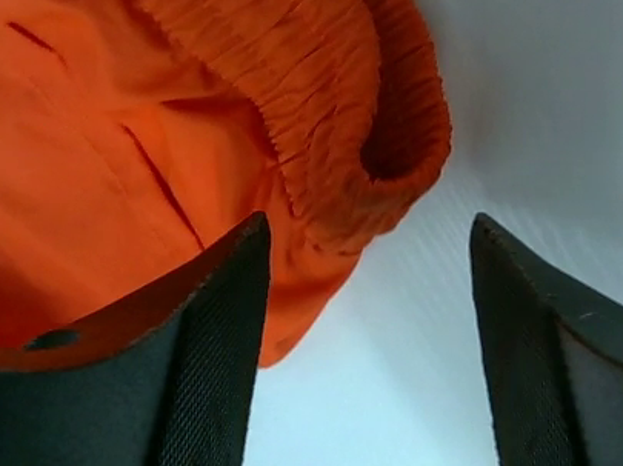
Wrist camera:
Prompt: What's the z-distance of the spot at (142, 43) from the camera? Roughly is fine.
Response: about 8 inches

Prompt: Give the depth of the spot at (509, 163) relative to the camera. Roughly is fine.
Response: about 6 inches

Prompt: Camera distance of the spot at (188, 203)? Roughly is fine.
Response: about 8 inches

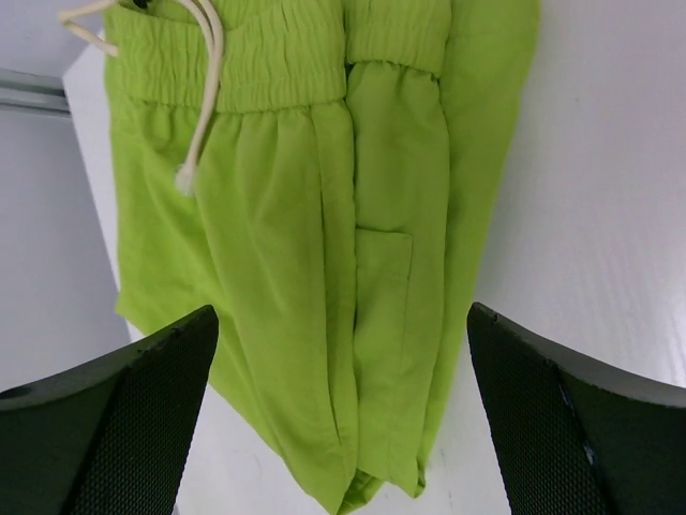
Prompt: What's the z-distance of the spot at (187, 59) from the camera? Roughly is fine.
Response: about 10 inches

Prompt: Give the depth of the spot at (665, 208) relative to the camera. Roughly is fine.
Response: about 6 inches

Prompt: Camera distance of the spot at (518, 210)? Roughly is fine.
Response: about 8 inches

